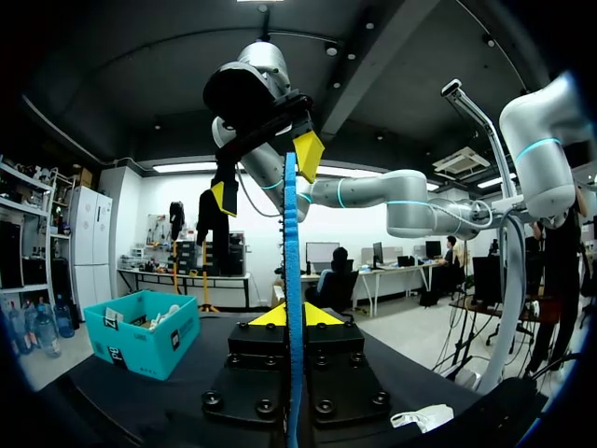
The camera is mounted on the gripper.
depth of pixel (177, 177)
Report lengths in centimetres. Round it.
Pixel (177, 177) sits about 315 cm away.
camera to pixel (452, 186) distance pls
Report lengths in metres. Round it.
3.55 m from the camera.
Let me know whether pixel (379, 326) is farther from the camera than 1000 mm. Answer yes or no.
yes
